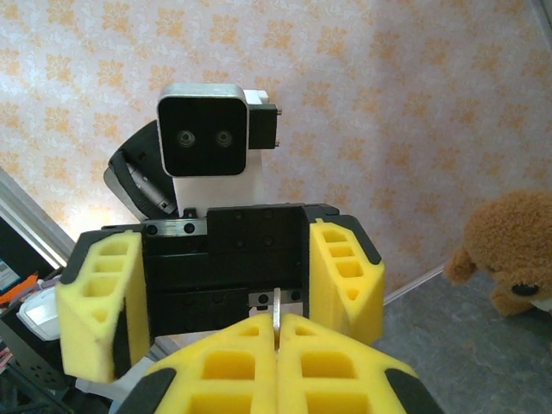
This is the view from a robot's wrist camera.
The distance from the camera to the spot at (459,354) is 48.8 centimetres.
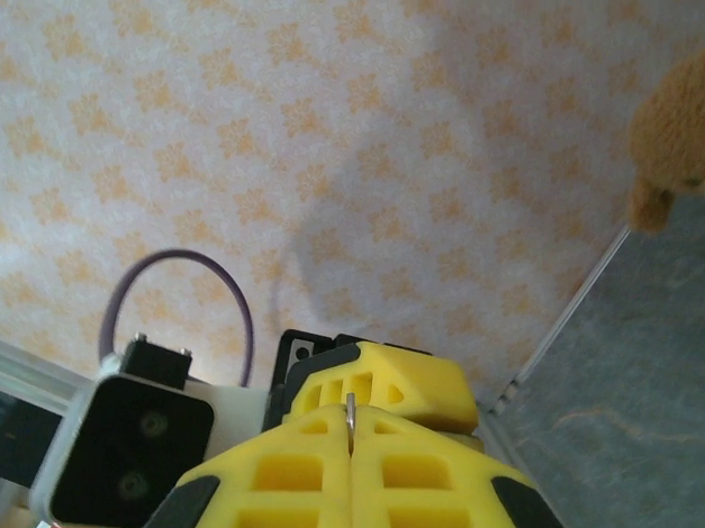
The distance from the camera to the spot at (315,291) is 67.8 centimetres.
